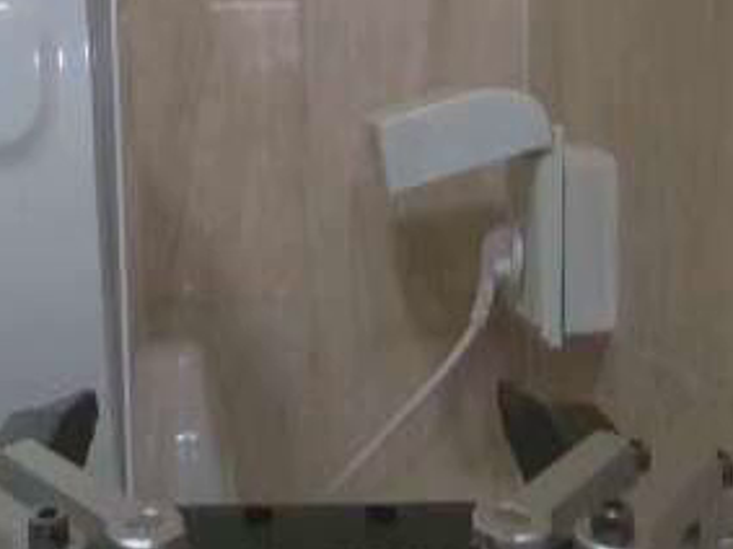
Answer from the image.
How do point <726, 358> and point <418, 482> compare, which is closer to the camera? It's point <726, 358>.
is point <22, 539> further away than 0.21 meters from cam Nope
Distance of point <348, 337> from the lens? Roughly 0.664 meters from the viewpoint.
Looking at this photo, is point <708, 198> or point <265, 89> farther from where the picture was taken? Point <265, 89> lies farther out.
